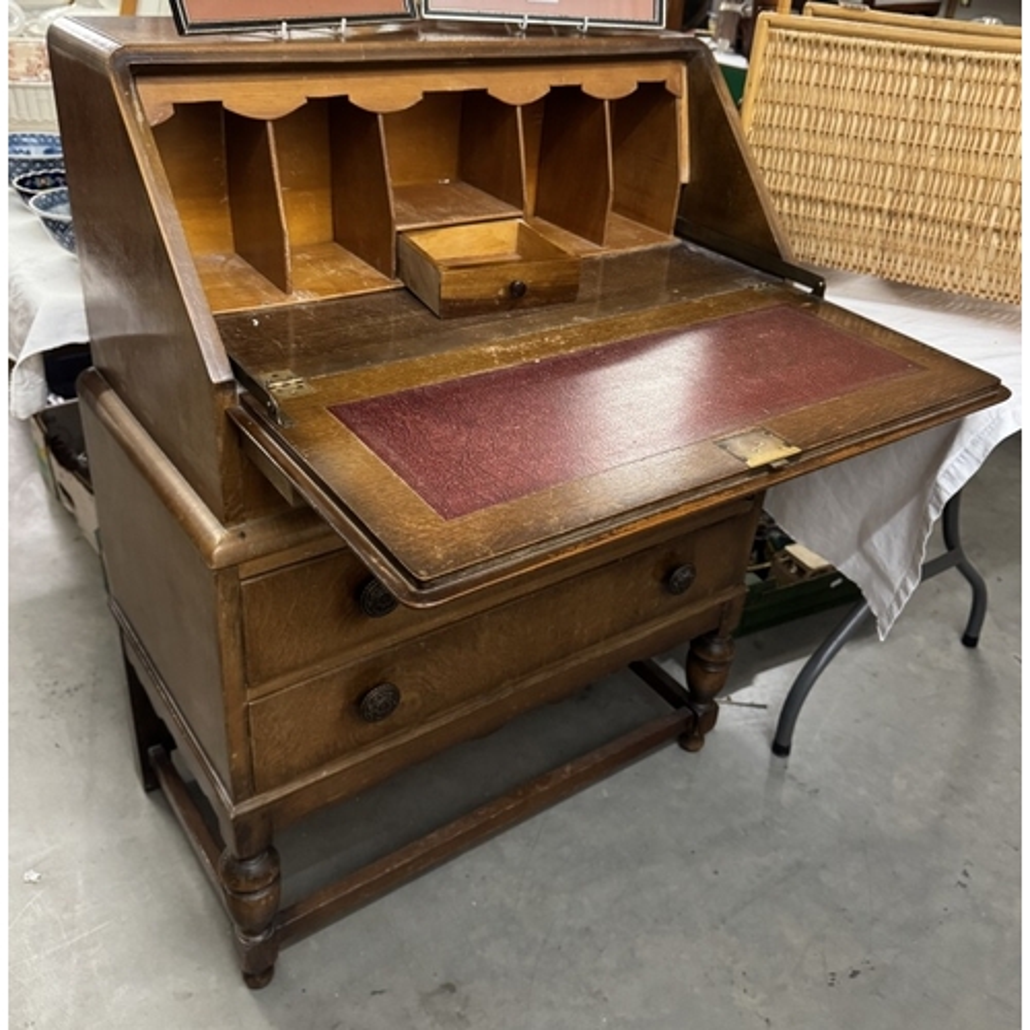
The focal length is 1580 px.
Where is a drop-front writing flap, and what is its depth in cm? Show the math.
Pixel: (594, 431)
Edge pixels: (297, 487), (996, 382)
Span in the image = sqrt((996 - 297)^2 + (487 - 382)^2) = 707 px
Physical span ≈ 70.7 cm
Distance = focal length * physical span / span in the image = 1580 * 70.7 / 707 = 158.0 cm
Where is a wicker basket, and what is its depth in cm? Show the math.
Pixel: (893, 147)
Edge pixels: (759, 23), (1020, 268)
Span in the image = sqrt((1020 - 759)^2 + (268 - 23)^2) = 358 px
Physical span ≈ 45.9 cm
Distance = focal length * physical span / span in the image = 1580 * 45.9 / 358 = 202.6 cm
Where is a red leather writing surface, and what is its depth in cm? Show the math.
Pixel: (610, 406)
Edge pixels: (380, 456), (907, 361)
Span in the image = sqrt((907 - 380)^2 + (456 - 361)^2) = 535 px
Physical span ≈ 55.0 cm
Distance = focal length * physical span / span in the image = 1580 * 55.0 / 535 = 162.4 cm
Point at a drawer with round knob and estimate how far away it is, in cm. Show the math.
Pixel: (373, 619)
Edge pixels: (246, 631), (748, 544)
Span in the image = sqrt((748 - 246)^2 + (631 - 544)^2) = 509 px
Physical span ≈ 54.4 cm
Distance = focal length * physical span / span in the image = 1580 * 54.4 / 509 = 168.9 cm
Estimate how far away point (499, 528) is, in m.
1.428
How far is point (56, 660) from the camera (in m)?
2.472
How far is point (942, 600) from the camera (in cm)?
285.1
